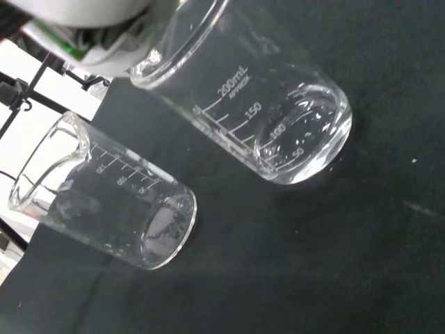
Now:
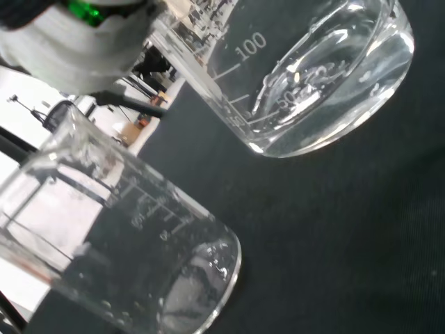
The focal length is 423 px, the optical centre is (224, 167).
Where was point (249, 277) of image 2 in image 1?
[201, 223]
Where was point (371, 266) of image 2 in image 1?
[268, 225]
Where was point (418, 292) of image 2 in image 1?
[287, 243]
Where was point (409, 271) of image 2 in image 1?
[285, 231]
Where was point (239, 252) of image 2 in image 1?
[195, 203]
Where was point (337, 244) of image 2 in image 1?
[253, 208]
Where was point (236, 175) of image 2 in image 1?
[193, 138]
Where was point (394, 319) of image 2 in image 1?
[274, 257]
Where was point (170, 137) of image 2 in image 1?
hidden
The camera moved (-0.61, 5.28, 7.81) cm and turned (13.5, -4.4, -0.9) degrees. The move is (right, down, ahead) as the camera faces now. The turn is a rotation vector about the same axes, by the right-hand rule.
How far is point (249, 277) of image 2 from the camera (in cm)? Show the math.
In image 1: (201, 223)
Lens distortion: small
Without the rotation = (201, 223) rotated by (-13.5, 4.4, 0.9) degrees = (231, 329)
Shift in y = 329 - 277 = 52 px
Pixels from centre = 329 - 167 = 162 px
Depth = (focal length · move down - pixels from centre · move ahead) / shift = (423 · 5.28 - 162 · 7.81) / 52 = (2233.44 - 1265.22) / 52 = 968.22 / 52 = 18.6 cm
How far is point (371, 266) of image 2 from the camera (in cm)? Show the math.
In image 1: (268, 225)
Lens distortion: small
Without the rotation = (268, 225) rotated by (-13.5, 4.4, 0.9) degrees = (303, 334)
Shift in x = 303 - 371 = -68 px
Pixels from centre = 303 - 224 = 79 px
Depth = (focal length · move right - pixels from centre · move ahead) / shift = (423 · (-0.61) - 79 · 7.81) / (-68) = (-258.03 - 616.99) / (-68) = -875.02 / (-68) = 12.9 cm
